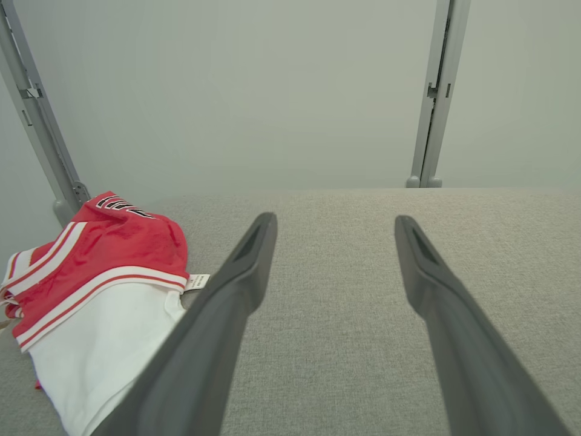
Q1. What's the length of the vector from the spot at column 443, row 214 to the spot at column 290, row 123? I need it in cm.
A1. 50.5

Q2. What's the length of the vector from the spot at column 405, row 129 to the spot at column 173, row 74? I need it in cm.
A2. 61.1

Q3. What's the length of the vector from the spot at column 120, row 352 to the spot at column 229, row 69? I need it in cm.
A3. 67.6

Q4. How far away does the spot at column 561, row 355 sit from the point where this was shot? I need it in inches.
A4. 8.6

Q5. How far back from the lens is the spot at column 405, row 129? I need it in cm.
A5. 77.2

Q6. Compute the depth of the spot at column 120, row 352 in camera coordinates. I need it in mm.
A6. 238

